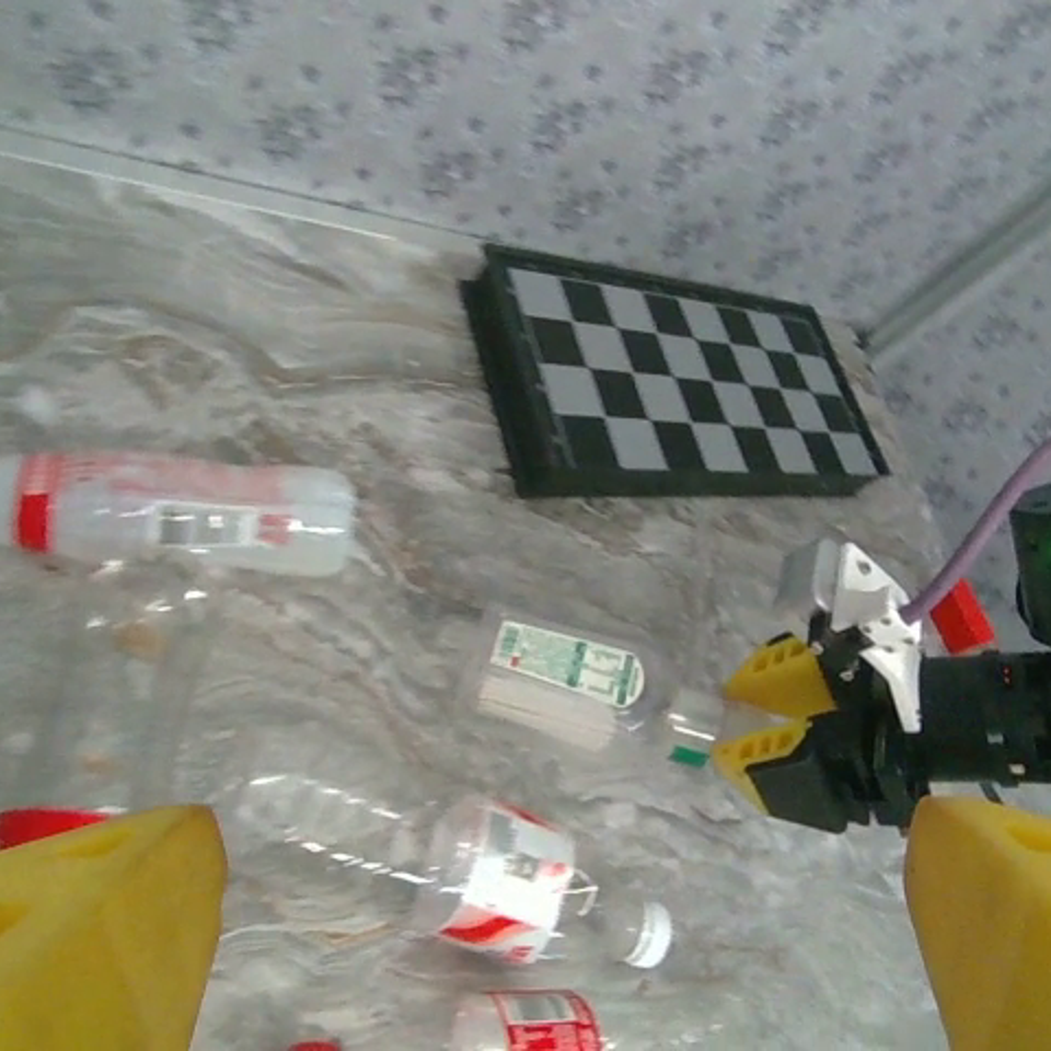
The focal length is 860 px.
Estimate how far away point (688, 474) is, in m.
0.60
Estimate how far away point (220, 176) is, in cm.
57.3
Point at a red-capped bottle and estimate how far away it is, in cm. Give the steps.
Pixel: (104, 504)
Endpoints: (97, 564), (104, 452)
Span in the image = √((104 − 97)² + (564 − 452)²) = 112 px
Actual span ≈ 5.0 cm
Distance from the camera = focal length × actual span ÷ span in the image = 860 × 5.0 ÷ 112 = 38.4 cm
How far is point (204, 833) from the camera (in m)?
0.09
